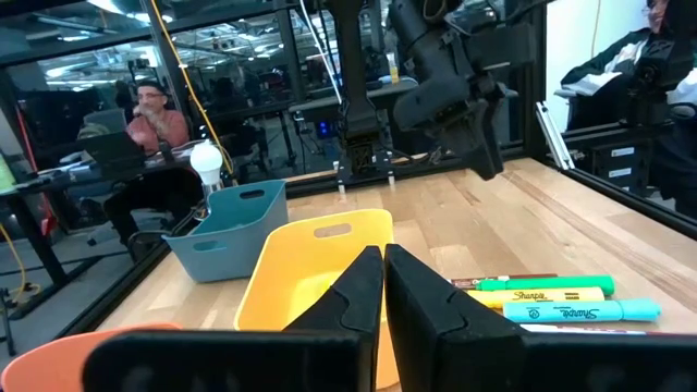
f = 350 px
The TCP must translate sideways to align with the yellow bin located at x=316, y=261, by 5.6 cm to the left.
In the gripper's frame, the yellow bin located at x=316, y=261 sits relative to its pointing line, up or down, at 17.1 cm down.
The fingertips would draw level with the yellow bin located at x=316, y=261 after a forward move of 29.6 cm.
